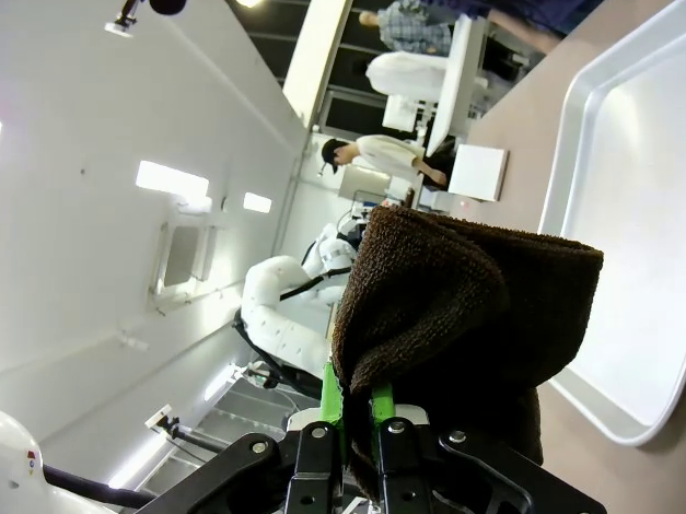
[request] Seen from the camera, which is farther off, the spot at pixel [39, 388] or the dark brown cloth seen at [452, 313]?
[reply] spot at pixel [39, 388]
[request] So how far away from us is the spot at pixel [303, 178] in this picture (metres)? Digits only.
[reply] 5.70
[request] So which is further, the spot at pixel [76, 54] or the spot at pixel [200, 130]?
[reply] spot at pixel [200, 130]
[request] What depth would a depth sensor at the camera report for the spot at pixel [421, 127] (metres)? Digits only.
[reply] 4.99
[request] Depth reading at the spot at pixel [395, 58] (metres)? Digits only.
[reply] 3.14
